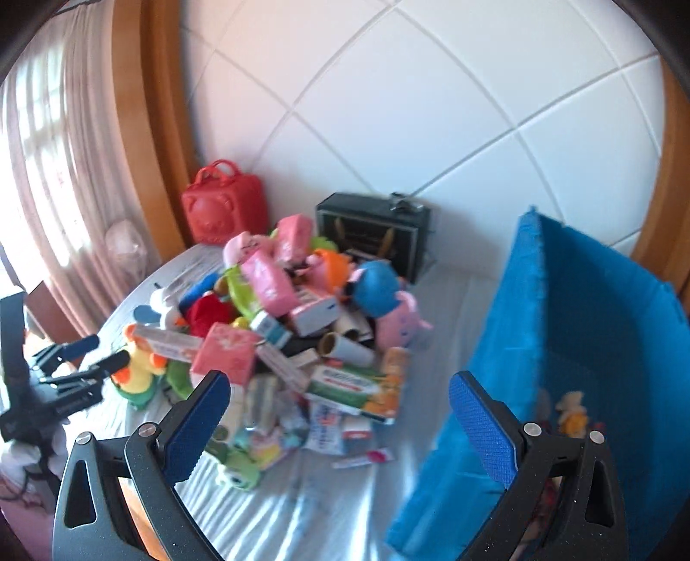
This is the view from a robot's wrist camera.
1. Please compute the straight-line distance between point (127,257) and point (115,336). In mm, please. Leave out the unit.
925
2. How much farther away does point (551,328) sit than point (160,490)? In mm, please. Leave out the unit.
417
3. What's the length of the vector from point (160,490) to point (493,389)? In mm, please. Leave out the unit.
219
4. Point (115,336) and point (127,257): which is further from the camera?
point (127,257)
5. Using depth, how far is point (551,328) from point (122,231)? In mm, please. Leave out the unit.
1961
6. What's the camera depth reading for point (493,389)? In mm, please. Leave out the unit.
179
